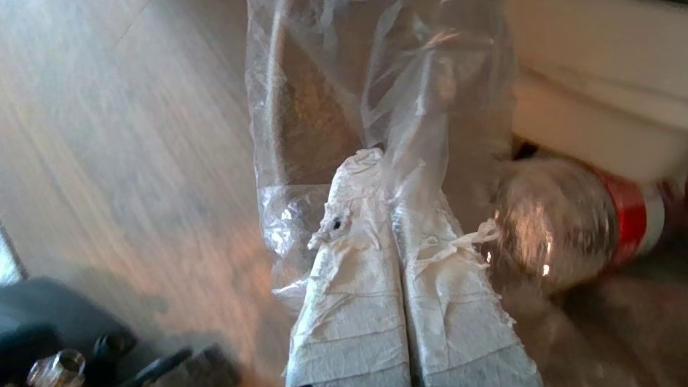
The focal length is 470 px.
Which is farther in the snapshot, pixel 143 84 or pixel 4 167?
pixel 4 167

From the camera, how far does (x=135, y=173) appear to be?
22.34 inches

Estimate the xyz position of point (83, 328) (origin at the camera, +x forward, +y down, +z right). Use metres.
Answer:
(0.439, 0.127, -0.245)

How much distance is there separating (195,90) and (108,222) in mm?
214

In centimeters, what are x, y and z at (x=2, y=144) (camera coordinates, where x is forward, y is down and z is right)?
(65.0, -6.9, -47.7)

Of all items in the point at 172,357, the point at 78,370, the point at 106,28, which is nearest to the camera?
the point at 78,370

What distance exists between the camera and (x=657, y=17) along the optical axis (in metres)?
0.221

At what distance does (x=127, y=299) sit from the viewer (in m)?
0.594

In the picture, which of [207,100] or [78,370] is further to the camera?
[207,100]

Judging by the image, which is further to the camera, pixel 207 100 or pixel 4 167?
pixel 4 167

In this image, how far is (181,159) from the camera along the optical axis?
0.538 meters

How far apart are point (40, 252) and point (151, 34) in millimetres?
348

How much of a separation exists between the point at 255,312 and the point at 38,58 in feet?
1.437

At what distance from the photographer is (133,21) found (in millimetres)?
542

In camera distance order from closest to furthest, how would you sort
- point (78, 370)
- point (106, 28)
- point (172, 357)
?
point (78, 370) → point (172, 357) → point (106, 28)

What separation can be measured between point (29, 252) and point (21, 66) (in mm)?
254

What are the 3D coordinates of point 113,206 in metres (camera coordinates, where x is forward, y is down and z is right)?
(0.586, 0.016, -0.290)

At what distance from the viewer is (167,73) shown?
0.532 m

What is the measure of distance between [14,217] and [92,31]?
29.2 centimetres

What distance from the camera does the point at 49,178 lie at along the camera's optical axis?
0.622m

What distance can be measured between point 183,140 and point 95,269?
226 mm

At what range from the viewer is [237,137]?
1.658 feet

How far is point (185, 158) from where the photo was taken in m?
0.536
